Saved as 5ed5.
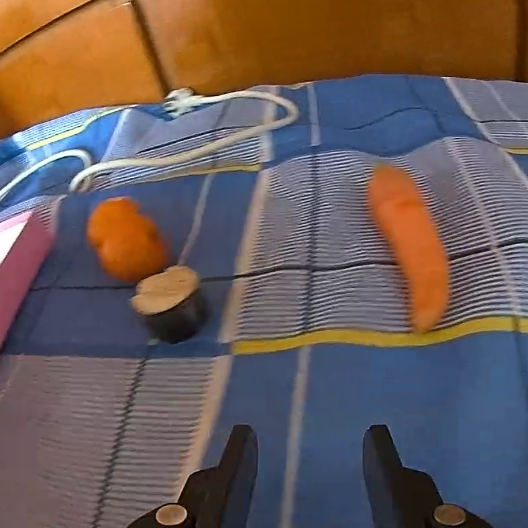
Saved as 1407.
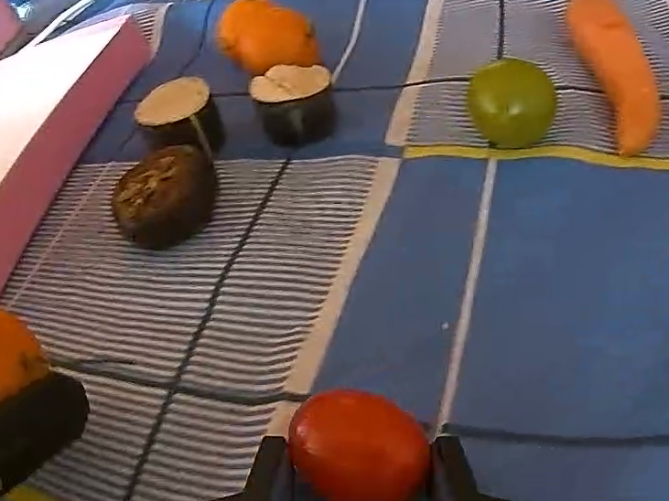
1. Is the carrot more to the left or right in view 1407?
Right.
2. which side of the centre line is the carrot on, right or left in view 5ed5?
Right.
